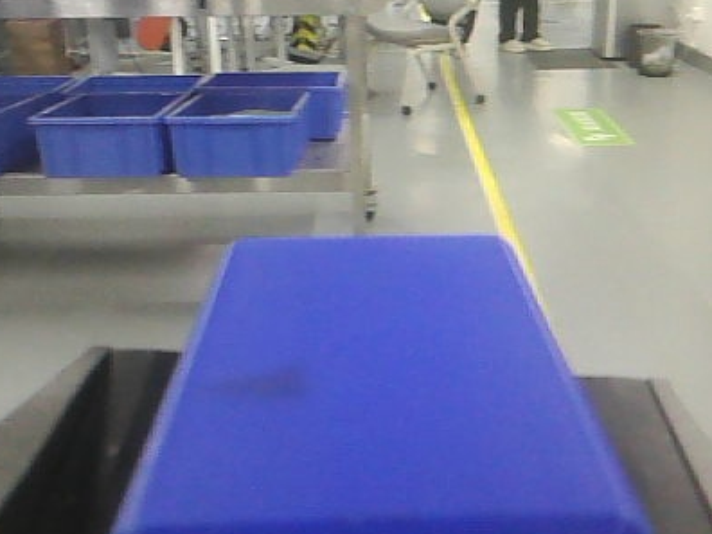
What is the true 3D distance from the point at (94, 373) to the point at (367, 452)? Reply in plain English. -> Between the point at (94, 373) and the point at (367, 452), the distance is 0.04 m.
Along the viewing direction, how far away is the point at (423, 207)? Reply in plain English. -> The estimated depth of the point at (423, 207) from the camera is 3.25 m.
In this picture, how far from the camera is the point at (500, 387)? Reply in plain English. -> Along the camera's viewing axis, the point at (500, 387) is 0.08 m out.
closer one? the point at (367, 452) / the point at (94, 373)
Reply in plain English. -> Comparing the point at (367, 452) and the point at (94, 373), the smaller distance from the camera belongs to the point at (367, 452).
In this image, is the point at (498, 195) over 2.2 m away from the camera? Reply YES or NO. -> YES
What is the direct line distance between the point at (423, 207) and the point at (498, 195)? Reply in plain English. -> The direct distance between the point at (423, 207) and the point at (498, 195) works out to 0.32 m.
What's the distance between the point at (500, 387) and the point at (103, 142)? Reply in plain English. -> The point at (103, 142) lies at a distance from the point at (500, 387) of about 2.38 m.
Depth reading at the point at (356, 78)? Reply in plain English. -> The point at (356, 78) lies at roughly 2.33 m from the camera.
